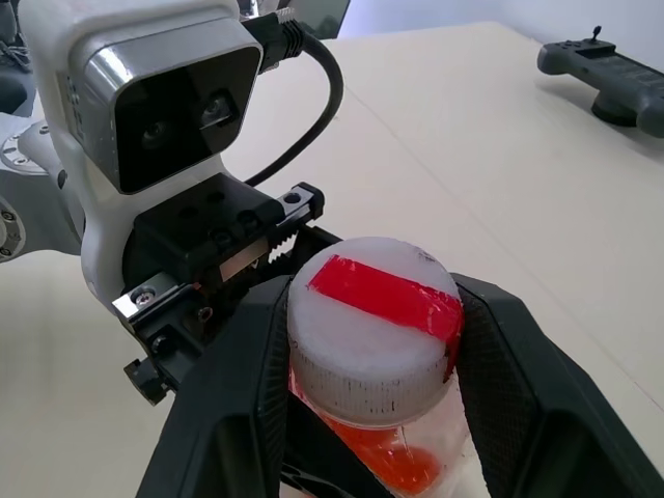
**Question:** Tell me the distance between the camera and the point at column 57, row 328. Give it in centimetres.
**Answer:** 26.3

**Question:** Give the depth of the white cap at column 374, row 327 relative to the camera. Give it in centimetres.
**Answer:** 8.2

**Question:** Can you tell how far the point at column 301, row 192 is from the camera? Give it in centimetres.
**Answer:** 15.1

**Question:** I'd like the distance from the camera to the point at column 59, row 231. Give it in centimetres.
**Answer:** 18.4

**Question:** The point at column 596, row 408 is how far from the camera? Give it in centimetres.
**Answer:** 6.0

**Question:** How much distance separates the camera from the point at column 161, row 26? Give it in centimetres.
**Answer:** 9.2

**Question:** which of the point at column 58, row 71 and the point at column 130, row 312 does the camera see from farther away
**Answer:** point at column 130, row 312

